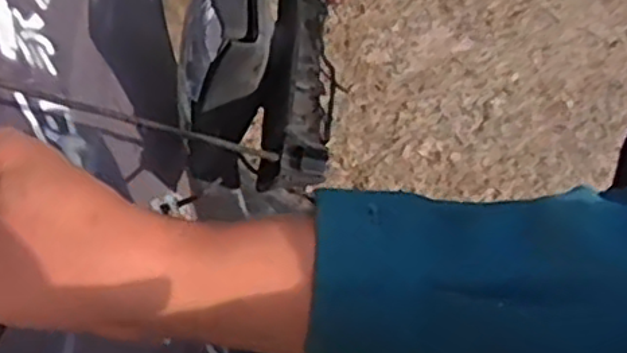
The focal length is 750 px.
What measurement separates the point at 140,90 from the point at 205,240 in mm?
476

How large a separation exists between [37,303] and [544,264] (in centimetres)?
20.1

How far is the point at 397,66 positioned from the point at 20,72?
609mm

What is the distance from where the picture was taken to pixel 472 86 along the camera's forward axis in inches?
42.51

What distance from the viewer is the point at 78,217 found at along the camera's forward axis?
0.964ft

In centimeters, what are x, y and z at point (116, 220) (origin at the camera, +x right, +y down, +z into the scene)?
(-8.1, 1.8, 30.0)

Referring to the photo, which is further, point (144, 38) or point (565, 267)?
point (144, 38)

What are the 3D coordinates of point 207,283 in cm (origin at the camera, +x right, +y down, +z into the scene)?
(-4.3, 4.4, 30.1)

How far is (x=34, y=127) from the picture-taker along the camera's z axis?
0.566 meters

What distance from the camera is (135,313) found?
297 millimetres

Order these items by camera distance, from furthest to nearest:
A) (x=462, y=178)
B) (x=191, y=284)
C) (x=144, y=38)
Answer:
1. (x=462, y=178)
2. (x=144, y=38)
3. (x=191, y=284)

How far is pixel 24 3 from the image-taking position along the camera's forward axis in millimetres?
637

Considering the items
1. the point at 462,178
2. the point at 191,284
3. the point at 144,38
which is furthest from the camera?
the point at 462,178

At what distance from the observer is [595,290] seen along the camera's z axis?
0.302 metres

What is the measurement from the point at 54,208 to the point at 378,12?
88.6cm

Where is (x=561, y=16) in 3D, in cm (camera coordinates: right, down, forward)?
(33.9, -22.0, 112.7)

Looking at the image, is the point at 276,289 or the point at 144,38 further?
the point at 144,38

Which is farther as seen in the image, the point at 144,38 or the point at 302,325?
the point at 144,38

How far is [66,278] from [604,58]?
973 millimetres

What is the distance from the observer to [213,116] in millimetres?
690

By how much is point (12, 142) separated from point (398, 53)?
0.835 m

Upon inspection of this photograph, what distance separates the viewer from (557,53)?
1103 millimetres

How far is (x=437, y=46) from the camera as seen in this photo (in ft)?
3.618
